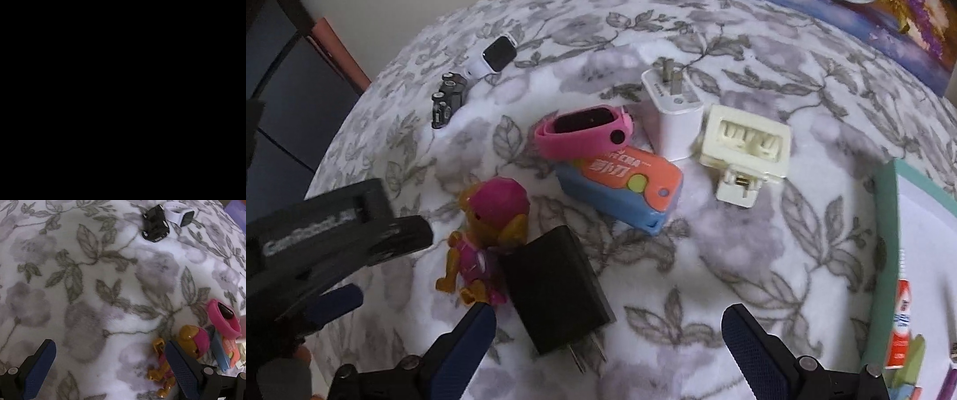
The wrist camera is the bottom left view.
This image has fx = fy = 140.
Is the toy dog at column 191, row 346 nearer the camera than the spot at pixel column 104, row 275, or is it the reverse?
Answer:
The toy dog at column 191, row 346 is in front.
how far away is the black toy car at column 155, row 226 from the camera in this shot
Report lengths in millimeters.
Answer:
161 mm or so.
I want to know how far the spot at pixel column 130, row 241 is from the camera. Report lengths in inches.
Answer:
7.0 in.
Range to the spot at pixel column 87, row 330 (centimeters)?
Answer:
It's roughly 14.3 cm from the lens.
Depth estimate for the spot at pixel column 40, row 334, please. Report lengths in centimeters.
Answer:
13.2 cm or so.
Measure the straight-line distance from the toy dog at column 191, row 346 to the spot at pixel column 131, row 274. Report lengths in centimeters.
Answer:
Roughly 10.4 cm in a straight line.
